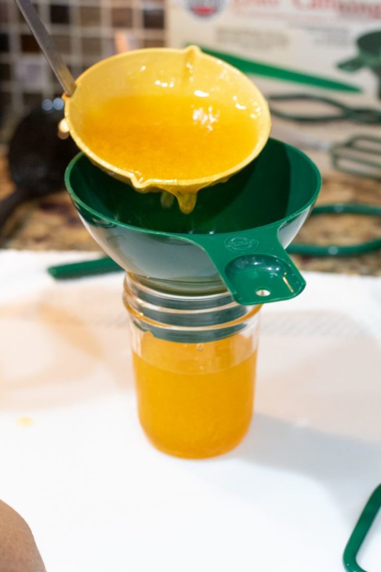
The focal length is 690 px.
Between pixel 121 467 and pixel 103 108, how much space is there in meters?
0.26

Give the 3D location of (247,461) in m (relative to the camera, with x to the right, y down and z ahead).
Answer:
(0.04, 0.13, 0.51)

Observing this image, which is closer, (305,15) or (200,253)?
(200,253)

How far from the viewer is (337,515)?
0.46m

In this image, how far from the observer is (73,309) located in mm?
663

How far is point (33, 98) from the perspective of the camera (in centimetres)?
110

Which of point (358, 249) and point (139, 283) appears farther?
point (358, 249)

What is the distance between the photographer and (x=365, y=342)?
2.03 feet

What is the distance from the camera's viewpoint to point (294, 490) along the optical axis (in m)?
0.48

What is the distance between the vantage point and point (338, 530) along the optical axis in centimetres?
45

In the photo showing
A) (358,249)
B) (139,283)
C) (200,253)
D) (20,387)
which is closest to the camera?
(200,253)

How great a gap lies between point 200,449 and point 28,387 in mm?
158

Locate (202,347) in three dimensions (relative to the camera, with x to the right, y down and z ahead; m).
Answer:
(0.01, 0.04, 0.47)

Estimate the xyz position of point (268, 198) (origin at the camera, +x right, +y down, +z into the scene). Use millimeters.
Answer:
(58, -66, 516)

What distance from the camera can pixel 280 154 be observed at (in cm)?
50

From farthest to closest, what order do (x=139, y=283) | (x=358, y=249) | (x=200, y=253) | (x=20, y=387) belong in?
(x=358, y=249)
(x=20, y=387)
(x=139, y=283)
(x=200, y=253)

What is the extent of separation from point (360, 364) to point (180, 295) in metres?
0.23

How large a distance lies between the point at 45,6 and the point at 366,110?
0.50 metres

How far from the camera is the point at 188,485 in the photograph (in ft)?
1.59

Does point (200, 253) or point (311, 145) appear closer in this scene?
point (200, 253)

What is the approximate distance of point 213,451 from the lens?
51 cm

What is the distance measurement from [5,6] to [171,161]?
26.5 inches

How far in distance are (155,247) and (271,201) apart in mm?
152
